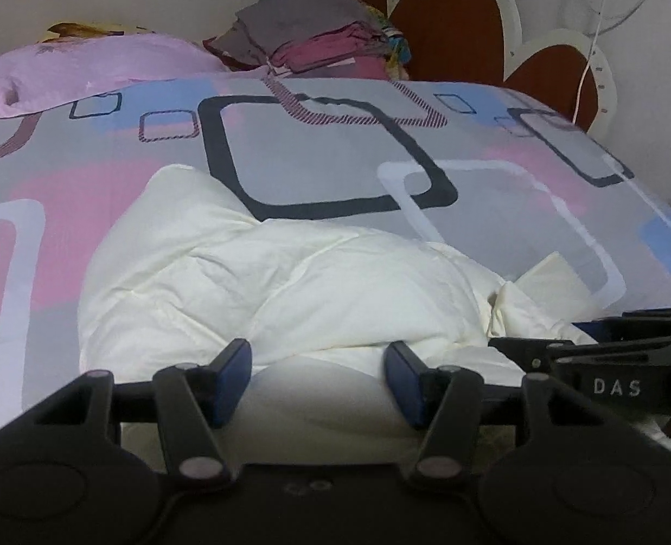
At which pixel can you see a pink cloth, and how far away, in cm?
(75, 68), 52.1 cm

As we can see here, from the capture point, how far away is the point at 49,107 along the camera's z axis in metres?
0.383

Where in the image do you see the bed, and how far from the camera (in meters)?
[331,148], 0.429 meters

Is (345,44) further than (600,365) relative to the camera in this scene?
Yes

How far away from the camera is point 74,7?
1.152m

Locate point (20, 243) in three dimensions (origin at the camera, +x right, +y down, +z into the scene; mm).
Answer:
(-230, -19, 230)

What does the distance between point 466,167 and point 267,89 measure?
0.949 ft

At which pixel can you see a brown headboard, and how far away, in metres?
(445, 8), 1.233 metres

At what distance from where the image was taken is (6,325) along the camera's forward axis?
18.5 cm

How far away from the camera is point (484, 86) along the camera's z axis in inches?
31.32

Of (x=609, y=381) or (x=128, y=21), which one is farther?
(x=128, y=21)

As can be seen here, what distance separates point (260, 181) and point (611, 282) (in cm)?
39.1

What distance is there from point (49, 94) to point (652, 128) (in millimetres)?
1321

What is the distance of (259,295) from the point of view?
0.498 feet

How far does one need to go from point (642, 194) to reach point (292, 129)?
67.3 cm

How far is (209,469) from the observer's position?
6.0 cm

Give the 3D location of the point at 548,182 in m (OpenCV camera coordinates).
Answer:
(0.308, -0.126, 0.516)

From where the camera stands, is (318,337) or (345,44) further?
(345,44)

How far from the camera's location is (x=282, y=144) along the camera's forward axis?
41.3 centimetres

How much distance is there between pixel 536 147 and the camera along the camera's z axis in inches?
23.81

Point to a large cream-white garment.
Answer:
(276, 279)
